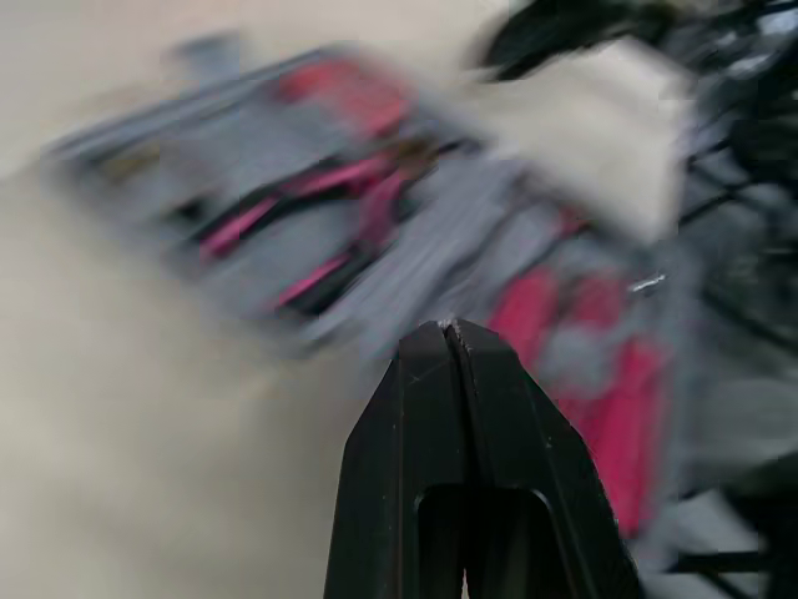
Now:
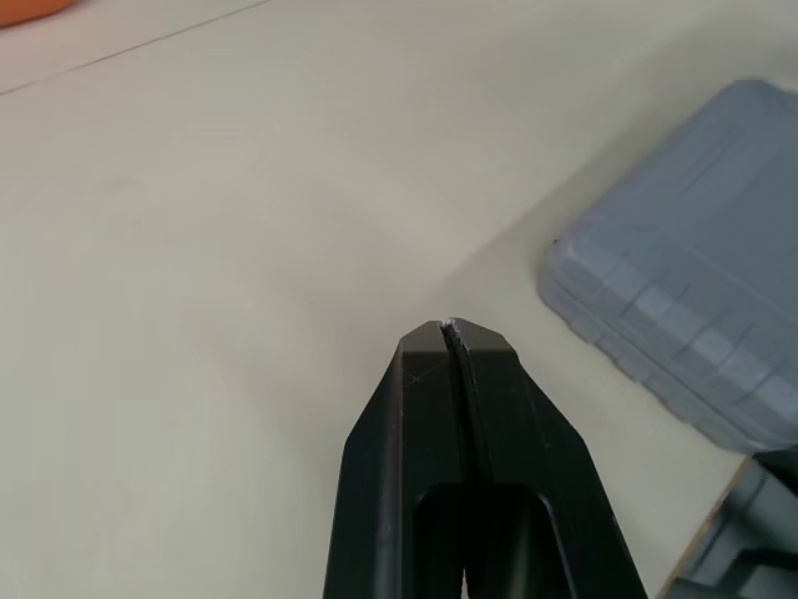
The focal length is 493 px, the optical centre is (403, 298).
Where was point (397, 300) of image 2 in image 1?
[126, 451]
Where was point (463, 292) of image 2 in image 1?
[241, 416]
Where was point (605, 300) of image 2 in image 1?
hidden
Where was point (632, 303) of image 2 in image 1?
hidden
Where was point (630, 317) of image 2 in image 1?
hidden
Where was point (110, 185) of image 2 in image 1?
out of view
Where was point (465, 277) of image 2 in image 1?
[243, 391]
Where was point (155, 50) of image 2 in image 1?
out of view
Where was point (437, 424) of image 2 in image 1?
on the gripper
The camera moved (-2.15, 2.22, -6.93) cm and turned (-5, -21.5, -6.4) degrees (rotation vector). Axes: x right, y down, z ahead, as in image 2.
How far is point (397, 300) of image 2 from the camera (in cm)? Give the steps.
Match in image 1: (126, 451)
Lens distortion: small
With the camera's turn undone = (126, 451) rotated by (5, 21.5, 6.4) degrees = (327, 371)
Parallax in y = 371 - 300 = 71 px
Pixels from centre = 371 - 298 = 73 px
Depth = (focal length × move down - pixels from centre × move ahead) / parallax = (493 × 2.22 - 73 × (-6.93)) / 71 = (1094.46 - (-505.89)) / 71 = 1600.35 / 71 = 22.5 cm
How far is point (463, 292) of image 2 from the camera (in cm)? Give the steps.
Match in image 1: (241, 416)
Lens distortion: small
With the camera's turn undone = (241, 416) rotated by (5, 21.5, 6.4) degrees = (423, 359)
Parallax in y = 359 - 292 = 67 px
Pixels from centre = 359 - 298 = 61 px
Depth = (focal length × move down - pixels from centre × move ahead) / parallax = (493 × 2.22 - 61 × (-6.93)) / 67 = (1094.46 - (-422.73)) / 67 = 1517.19 / 67 = 22.6 cm
